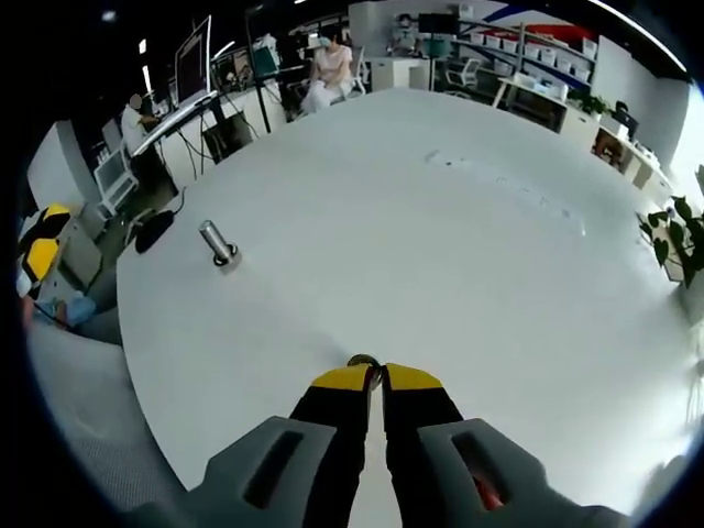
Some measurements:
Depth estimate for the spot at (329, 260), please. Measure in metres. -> 0.247
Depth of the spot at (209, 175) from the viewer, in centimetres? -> 41.8
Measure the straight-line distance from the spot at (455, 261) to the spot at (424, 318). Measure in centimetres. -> 7.6
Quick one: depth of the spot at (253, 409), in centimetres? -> 15.2
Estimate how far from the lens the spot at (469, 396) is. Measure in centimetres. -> 15.5
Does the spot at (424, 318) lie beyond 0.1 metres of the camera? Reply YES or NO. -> YES
